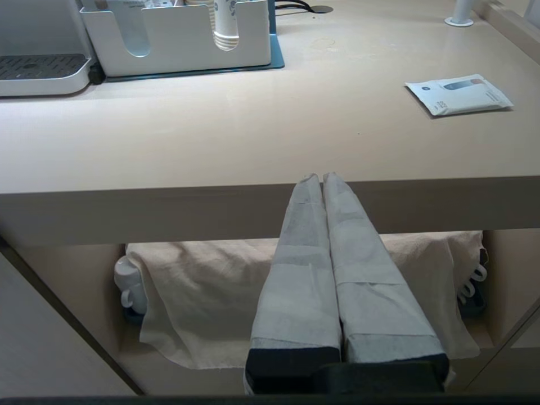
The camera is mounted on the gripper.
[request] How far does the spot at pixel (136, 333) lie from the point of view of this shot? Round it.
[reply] 32 inches
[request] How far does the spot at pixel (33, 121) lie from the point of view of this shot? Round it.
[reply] 21 inches
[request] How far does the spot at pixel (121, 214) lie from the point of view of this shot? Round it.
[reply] 18 inches
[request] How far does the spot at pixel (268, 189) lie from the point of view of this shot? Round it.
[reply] 16 inches
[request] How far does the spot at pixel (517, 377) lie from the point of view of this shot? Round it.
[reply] 34 inches
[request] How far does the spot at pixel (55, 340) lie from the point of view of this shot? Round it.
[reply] 27 inches
